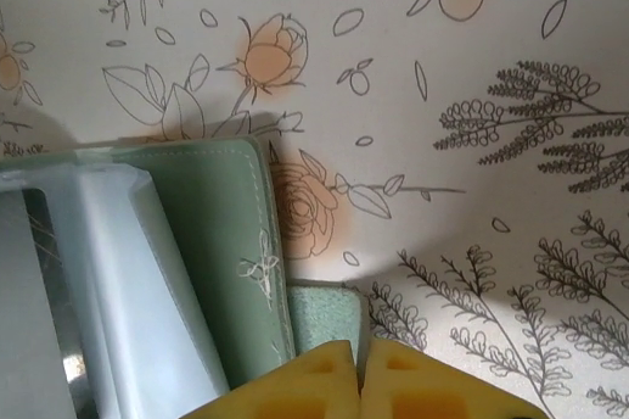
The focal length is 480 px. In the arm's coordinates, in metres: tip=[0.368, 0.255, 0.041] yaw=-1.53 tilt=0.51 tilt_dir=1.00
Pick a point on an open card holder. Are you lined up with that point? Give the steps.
Open card holder: at (222, 245)
Where the gripper would land: (401, 312)
Gap right in the picture ≈ -0.049 m
Gap up in the picture ≈ 0.014 m
Picture right, in the arm's axes = (cos(yaw), sin(yaw)) = (cos(-1.53), sin(-1.53)) = (0.041, -0.999)
Picture up, in the arm's axes = (-sin(yaw), cos(yaw)) = (0.999, 0.041)
Move = gap right × picture right + gap up × picture up = -0.049 × (0.041, -0.999) + 0.014 × (0.999, 0.041) = (0.012, 0.050) m
New position = tip + move = (0.368, 0.255) + (0.012, 0.050) = (0.380, 0.305) m
Distance to move = √(0.012² + 0.050²) = 0.051 m
Lined up (within 0.02 m)? 0.051 ≥ 0.02, so no
